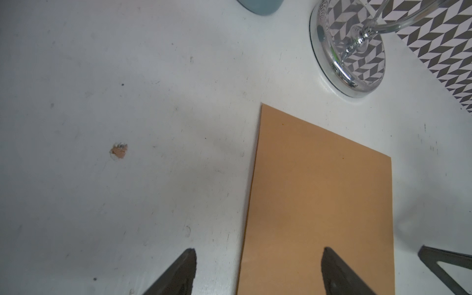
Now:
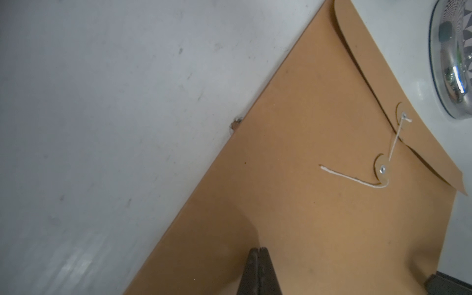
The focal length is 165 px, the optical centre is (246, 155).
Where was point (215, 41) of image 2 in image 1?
[85, 91]
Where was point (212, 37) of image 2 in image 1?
[82, 89]
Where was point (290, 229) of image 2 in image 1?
[179, 218]
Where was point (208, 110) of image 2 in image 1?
[86, 143]
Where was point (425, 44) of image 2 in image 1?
[307, 44]
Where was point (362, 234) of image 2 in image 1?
[258, 210]
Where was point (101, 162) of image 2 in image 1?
out of view
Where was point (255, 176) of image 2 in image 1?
[138, 184]
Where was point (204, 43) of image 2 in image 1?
[76, 95]
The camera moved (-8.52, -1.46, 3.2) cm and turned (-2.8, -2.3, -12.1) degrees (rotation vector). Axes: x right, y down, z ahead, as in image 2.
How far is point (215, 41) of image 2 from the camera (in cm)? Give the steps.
Same point in image 1: (85, 91)
Lens distortion: small, but non-square pixels can throw off triangulation
Depth ≈ 9.2 cm
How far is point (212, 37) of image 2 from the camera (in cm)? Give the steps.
Same point in image 1: (82, 89)
Lens distortion: small, but non-square pixels can throw off triangulation
Depth ≈ 9.2 cm
